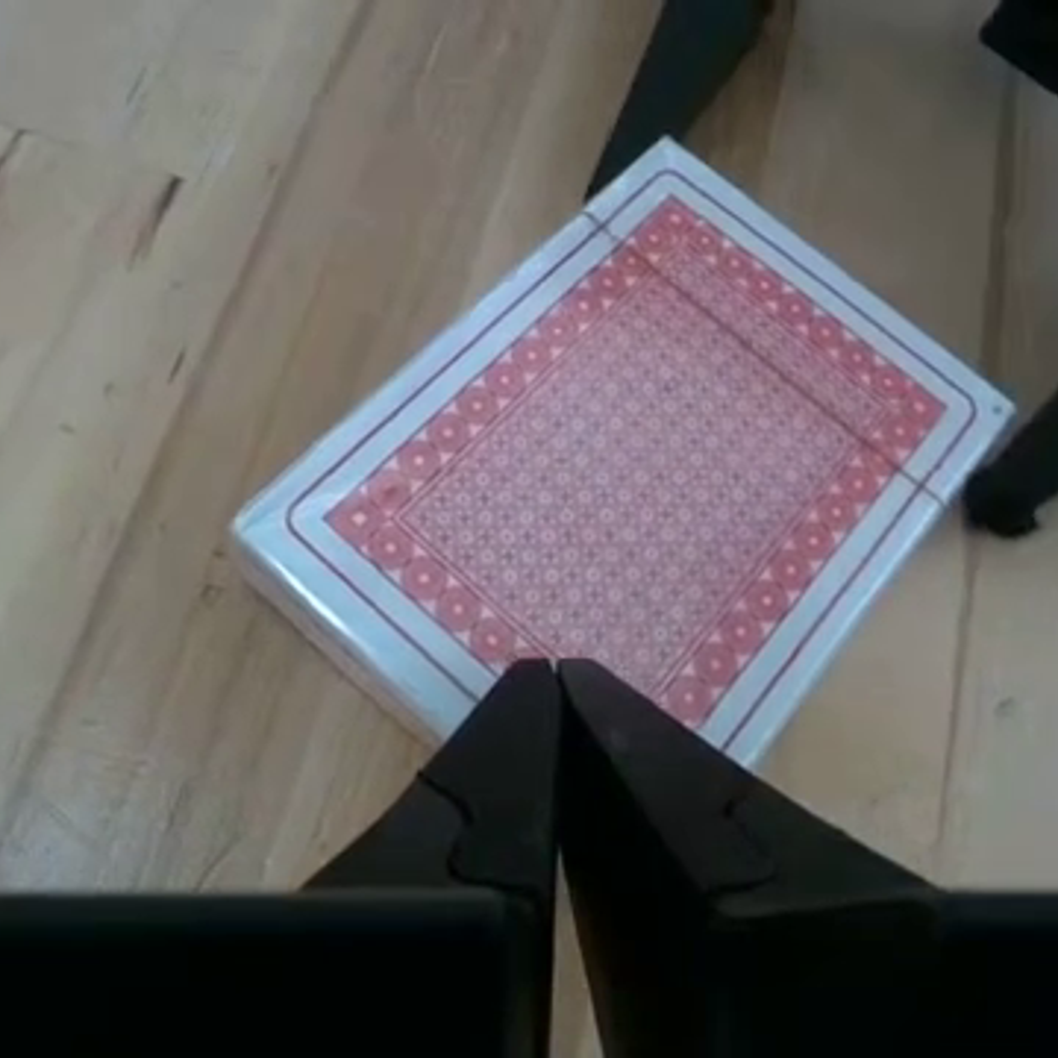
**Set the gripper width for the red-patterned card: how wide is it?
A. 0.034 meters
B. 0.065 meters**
B.

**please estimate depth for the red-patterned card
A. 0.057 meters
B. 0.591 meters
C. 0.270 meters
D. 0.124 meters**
D.

